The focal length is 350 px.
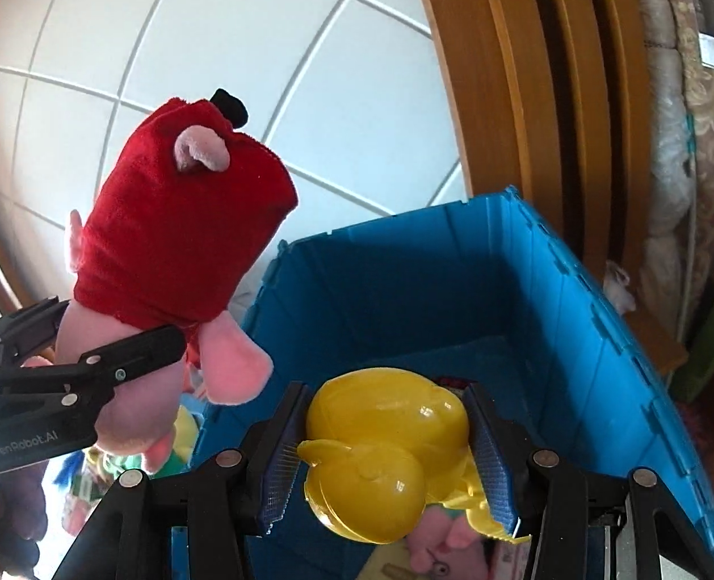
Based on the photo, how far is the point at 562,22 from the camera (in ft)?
1.45

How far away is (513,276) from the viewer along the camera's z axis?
52.8 cm

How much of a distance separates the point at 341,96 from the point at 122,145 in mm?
541

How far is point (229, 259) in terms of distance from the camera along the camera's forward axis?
167 millimetres

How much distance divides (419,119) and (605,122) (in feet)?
1.36

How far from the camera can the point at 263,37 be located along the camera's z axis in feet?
2.01

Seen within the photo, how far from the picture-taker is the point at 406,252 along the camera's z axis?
1.957ft

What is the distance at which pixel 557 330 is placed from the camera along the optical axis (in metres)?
0.37

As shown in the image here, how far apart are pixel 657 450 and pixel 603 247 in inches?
28.13

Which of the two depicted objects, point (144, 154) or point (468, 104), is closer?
point (144, 154)

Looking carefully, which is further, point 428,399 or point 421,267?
point 421,267

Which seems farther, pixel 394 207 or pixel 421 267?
pixel 394 207

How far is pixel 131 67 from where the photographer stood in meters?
0.57

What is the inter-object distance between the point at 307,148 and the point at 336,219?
19.2 cm

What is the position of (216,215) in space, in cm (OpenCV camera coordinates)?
(-6.7, -3.5, 15.6)

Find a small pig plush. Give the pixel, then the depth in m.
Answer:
(446, 541), 0.328 m

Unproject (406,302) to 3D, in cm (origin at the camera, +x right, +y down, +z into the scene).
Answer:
(9.2, 2.4, 65.1)

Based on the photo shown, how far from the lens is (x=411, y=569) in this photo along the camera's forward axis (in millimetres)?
344
